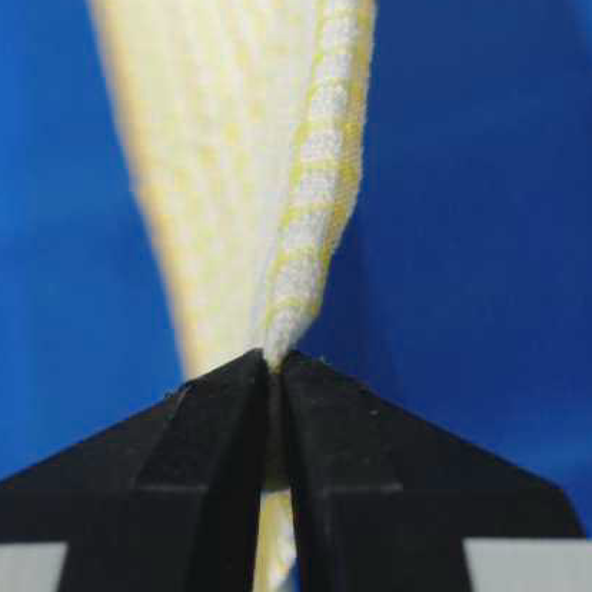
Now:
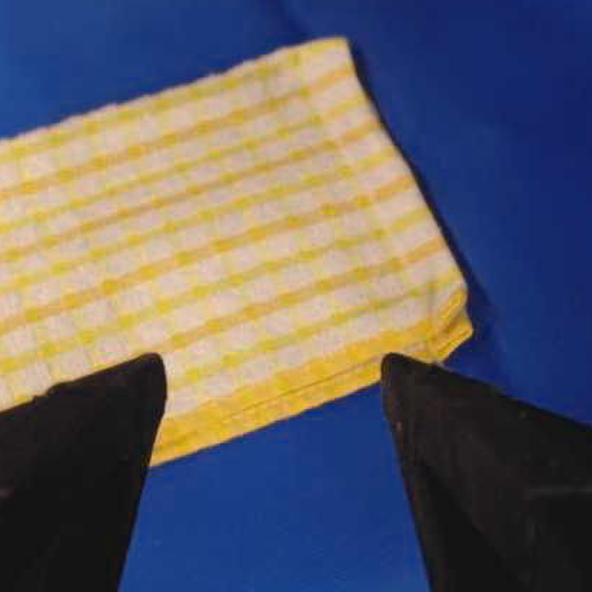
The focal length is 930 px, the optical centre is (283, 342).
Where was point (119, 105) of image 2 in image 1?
out of view
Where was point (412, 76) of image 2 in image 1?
out of view
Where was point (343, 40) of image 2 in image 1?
out of view
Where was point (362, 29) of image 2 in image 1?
out of view
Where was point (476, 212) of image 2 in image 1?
out of view
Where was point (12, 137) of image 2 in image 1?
out of view
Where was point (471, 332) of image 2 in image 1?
out of view
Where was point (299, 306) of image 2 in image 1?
out of view
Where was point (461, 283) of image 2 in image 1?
out of view
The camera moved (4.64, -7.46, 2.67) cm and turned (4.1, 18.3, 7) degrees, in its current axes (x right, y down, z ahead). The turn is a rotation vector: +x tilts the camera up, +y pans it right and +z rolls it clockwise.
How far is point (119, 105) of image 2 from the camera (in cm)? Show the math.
Match in image 1: out of view, so can't triangulate
Estimated depth ≈ 35.3 cm
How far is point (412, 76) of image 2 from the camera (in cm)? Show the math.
Match in image 1: out of view, so can't triangulate
Estimated depth ≈ 36.0 cm
